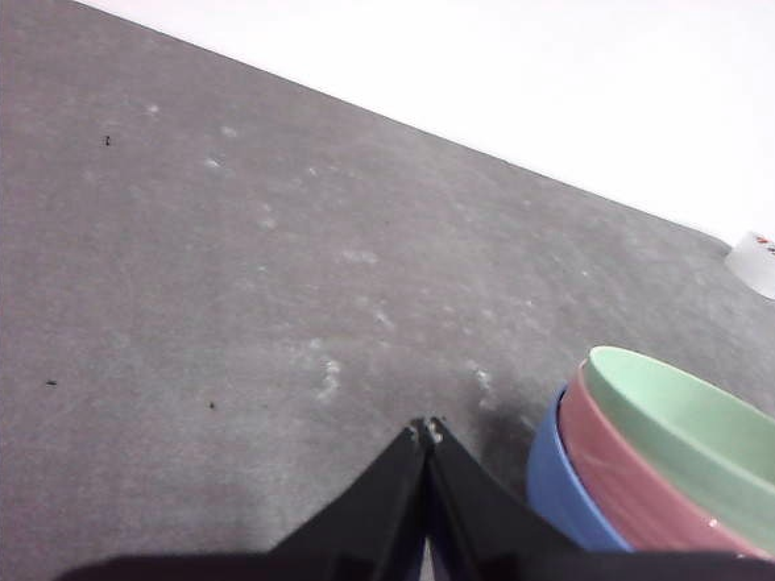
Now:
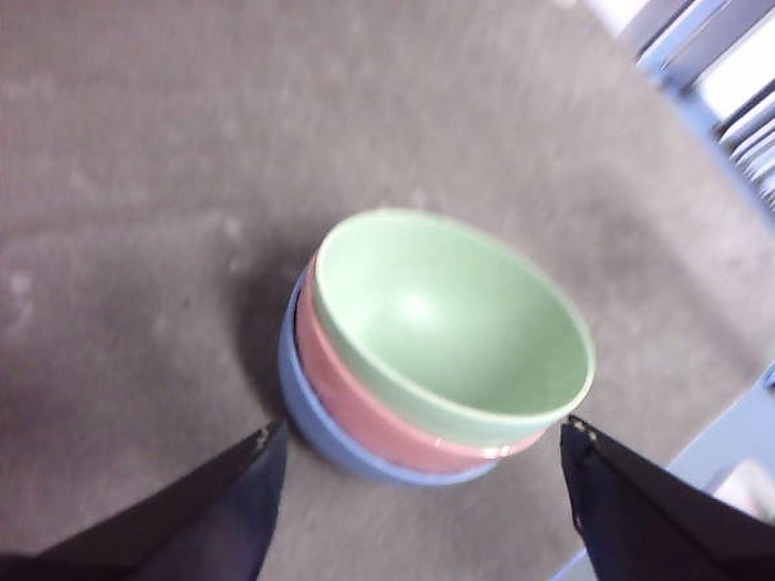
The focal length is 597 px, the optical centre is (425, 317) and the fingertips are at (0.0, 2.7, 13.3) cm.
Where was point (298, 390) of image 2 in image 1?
[561, 477]
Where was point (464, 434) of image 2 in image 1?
[748, 516]
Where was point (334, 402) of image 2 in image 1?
[599, 473]
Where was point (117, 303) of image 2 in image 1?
[396, 402]
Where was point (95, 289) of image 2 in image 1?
[382, 387]
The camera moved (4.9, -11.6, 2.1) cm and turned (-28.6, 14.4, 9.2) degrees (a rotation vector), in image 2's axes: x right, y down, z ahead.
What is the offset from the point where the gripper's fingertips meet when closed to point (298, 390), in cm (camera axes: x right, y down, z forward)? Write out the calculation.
In image 1: (561, 477)
Lens distortion: small
Without the rotation = (561, 477) rotated by (28.6, -14.4, -9.2) degrees = (405, 161)
Disparity in y = 161 - 390 = -229 px
Pixels from centre = 161 - 317 = -156 px
Depth = (focal length × move down - pixels from centre × move ahead) / disparity = (597 × (-11.6) - (-156) × 2.1) / (-229) = (-6925.2 - (-327.6)) / (-229) = -6597.6 / (-229) = 28.8 cm
Right of the camera = (x - centre x) × depth / focal length = (298 - 425) × 28.8 / 597 = -6.1 cm
Down from the camera = (y - centre y) × depth / focal length = (390 - 317) × 28.8 / 597 = 3.5 cm
From the fingertips = (right, down, depth) - fingertips = (-6.1, 3.5, 28.8) - (0.0, 2.7, 13.3) = (-6.1, 0.8, 15.5) cm
If I closed now, would that point be between the fingertips? no
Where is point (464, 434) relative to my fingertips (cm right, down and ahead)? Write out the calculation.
In image 1: (748, 516)
Lens distortion: small
Without the rotation = (748, 516) rotated by (28.6, -14.4, -9.2) degrees = (570, 169)
Disparity in y = 169 - 434 = -265 px
Pixels from centre = 169 - 317 = -148 px
Depth = (focal length × move down - pixels from centre × move ahead) / disparity = (597 × (-11.6) - (-148) × 2.1) / (-265) = (-6925.2 - (-310.8)) / (-265) = -6614.4 / (-265) = 25.0 cm
Right of the camera = (x - centre x) × depth / focal length = (464 - 425) × 25.0 / 597 = 1.6 cm
Down from the camera = (y - centre y) × depth / focal length = (434 - 317) × 25.0 / 597 = 4.9 cm
From the fingertips = (right, down, depth) - fingertips = (1.6, 4.9, 25.0) - (0.0, 2.7, 13.3) = (1.6, 2.2, 11.7) cm
If I closed now, would that point be between the fingertips? no
